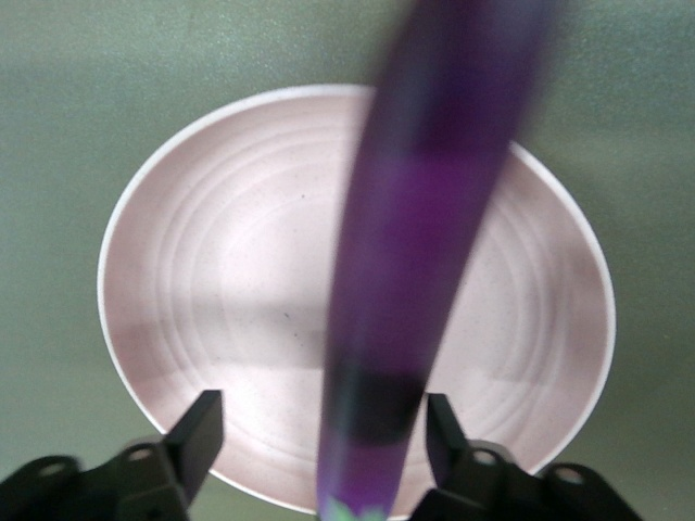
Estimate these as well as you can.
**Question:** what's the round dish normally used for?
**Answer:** It's normally used for serving or holding food.

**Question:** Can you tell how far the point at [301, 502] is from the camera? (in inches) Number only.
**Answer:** 8.1

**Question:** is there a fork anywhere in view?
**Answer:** No, there's no fork in view.

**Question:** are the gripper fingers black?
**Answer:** Yes, both are black.

